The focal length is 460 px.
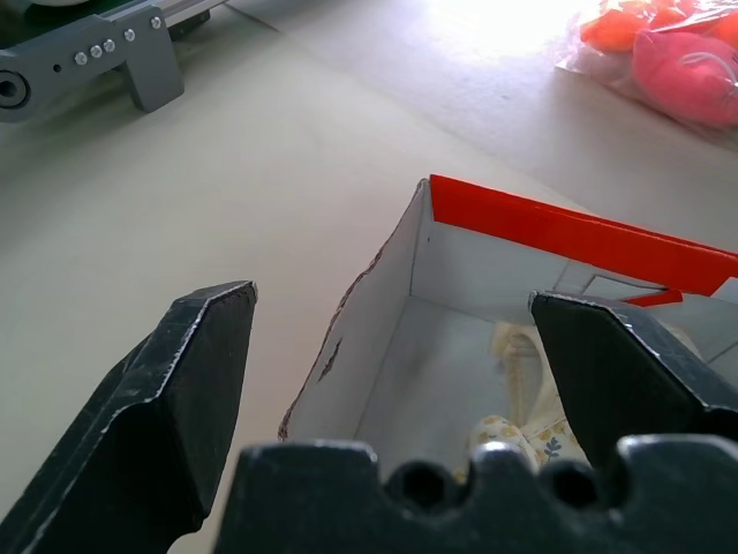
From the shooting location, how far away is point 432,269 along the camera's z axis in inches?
8.85

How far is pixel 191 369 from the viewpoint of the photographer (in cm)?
6.4

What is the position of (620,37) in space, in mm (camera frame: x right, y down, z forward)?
(199, -186, 352)

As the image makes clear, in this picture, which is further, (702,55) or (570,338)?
(702,55)

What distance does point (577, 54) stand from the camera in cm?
38.6

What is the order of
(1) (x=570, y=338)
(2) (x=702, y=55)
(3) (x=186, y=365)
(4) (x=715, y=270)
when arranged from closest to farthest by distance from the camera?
(3) (x=186, y=365) → (1) (x=570, y=338) → (4) (x=715, y=270) → (2) (x=702, y=55)

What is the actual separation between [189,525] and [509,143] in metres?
0.30

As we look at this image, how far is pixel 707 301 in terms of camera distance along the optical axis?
184mm

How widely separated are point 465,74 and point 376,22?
0.394 ft

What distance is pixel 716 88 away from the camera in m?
0.31

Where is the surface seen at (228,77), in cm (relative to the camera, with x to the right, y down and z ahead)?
(-11.0, -16.0, 36.5)

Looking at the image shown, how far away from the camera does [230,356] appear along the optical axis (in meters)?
0.08

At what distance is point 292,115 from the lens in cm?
33.3

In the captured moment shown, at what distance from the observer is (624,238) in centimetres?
18.0

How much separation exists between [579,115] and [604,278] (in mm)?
193

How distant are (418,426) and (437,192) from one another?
0.333 ft

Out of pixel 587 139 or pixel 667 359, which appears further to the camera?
pixel 587 139

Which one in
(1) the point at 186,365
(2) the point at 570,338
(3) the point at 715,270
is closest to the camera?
(1) the point at 186,365

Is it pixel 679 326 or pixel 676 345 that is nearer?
pixel 676 345

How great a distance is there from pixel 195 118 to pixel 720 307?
12.98 inches

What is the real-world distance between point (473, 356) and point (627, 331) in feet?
0.51

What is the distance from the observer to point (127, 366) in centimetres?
6.2

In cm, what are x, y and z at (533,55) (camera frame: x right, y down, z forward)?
(14.6, -19.1, 39.3)
